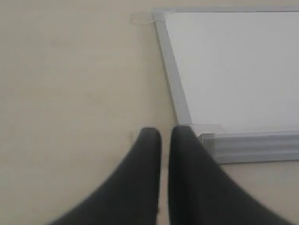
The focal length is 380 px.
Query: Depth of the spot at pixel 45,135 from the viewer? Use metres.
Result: 0.373 metres
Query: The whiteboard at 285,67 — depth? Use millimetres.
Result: 468 millimetres
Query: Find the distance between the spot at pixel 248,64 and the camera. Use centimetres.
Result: 47.3 centimetres
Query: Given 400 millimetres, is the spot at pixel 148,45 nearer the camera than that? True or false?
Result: False
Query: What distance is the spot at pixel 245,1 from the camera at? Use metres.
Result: 0.619 metres
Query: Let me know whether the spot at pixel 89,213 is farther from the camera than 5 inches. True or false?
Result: False
